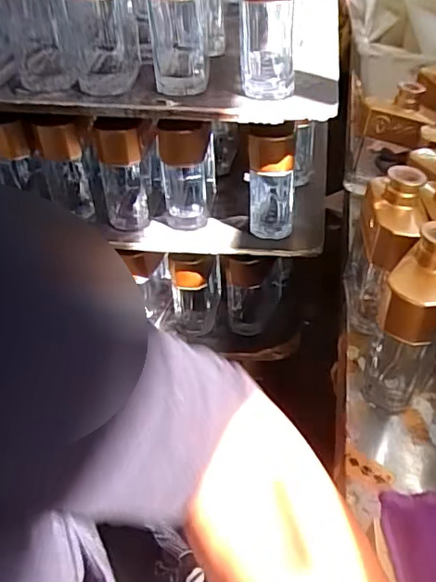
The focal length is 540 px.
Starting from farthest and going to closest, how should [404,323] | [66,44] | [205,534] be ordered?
[66,44] > [404,323] > [205,534]

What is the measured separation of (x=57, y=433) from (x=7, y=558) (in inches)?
1.84

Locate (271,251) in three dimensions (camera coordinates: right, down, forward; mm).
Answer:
(66, -48, 654)

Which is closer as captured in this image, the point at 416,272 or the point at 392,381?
the point at 416,272

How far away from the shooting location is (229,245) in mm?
672

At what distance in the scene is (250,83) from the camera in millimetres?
568

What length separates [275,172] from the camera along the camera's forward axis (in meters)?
0.62

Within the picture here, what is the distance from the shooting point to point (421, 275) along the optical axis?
448mm

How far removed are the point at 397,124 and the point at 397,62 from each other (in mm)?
253

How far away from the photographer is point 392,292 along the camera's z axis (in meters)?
0.44

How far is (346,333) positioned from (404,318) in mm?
168

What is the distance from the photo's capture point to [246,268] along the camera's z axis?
730mm

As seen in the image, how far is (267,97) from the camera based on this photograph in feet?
1.84

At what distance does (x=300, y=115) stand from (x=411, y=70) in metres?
0.49

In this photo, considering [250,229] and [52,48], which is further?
[250,229]

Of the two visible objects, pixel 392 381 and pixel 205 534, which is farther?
pixel 392 381

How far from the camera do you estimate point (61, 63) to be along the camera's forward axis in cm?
57.0

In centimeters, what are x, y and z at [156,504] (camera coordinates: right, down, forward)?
(-2.6, 9.4, 24.4)

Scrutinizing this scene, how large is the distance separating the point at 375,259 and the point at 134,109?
279mm

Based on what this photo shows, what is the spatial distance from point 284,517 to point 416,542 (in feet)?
0.65

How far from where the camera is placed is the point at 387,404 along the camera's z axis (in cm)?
50.8

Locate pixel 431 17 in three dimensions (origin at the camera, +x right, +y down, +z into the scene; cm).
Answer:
(40.5, -51.6, 98.7)

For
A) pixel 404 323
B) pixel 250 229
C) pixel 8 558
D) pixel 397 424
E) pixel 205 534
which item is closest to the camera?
pixel 8 558
